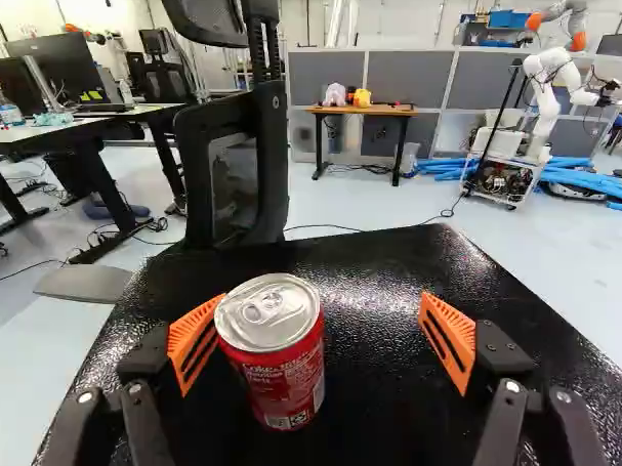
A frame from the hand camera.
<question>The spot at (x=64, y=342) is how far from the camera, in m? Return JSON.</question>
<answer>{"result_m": 1.157}</answer>
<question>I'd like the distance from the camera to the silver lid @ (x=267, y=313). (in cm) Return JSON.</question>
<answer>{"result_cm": 12.8}</answer>
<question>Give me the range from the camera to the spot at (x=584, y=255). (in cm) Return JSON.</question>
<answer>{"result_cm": 158.4}</answer>
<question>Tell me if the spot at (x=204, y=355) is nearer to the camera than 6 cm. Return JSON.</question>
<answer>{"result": false}</answer>
